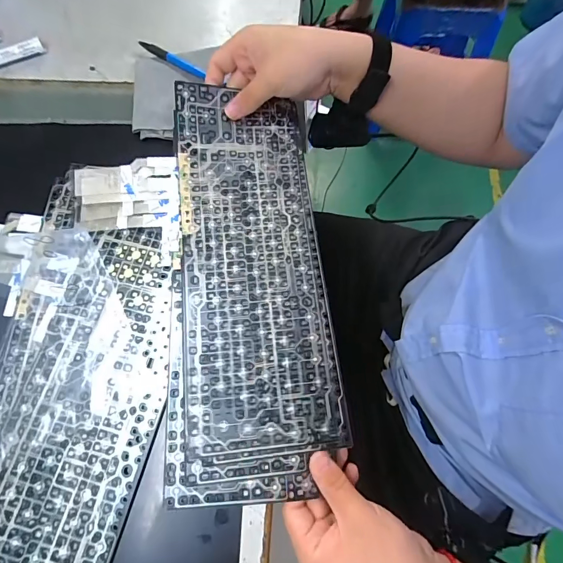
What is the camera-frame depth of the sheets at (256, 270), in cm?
33.3
